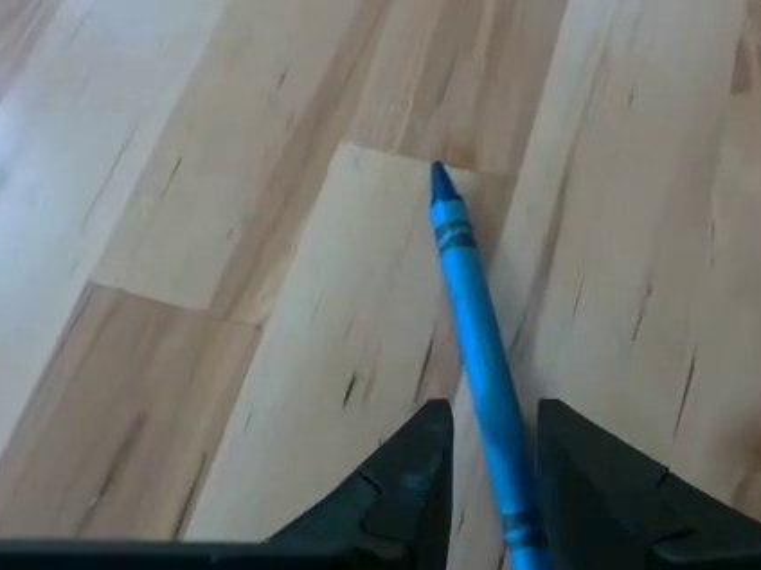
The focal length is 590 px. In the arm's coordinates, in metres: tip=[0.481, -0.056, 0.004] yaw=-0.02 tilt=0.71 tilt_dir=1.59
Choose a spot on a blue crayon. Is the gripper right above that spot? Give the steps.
Blue crayon: at (475, 360)
Spot straight below the gripper: (499, 434)
Error right in the picture ≈ -0.004 m
Error up in the picture ≈ 0.015 m
Picture right, in the arm's axes = (cos(yaw), sin(yaw)) = (cos(-0.02), sin(-0.02)) = (1.000, -0.020)
Picture up, in the arm's axes = (-sin(yaw), cos(yaw)) = (0.020, 1.000)
Move = error right × picture right + error up × picture up = -0.004 × (1.000, -0.020) + 0.015 × (0.020, 1.000) = (-0.004, 0.015) m
Target = tip + move = (0.481, -0.056) + (-0.004, 0.015) = (0.477, -0.041) m
Distance to move = √((-0.004)² + 0.015²) = 0.016 m
Lined up (within 0.02 m)? 0.016 < 0.02, so yes
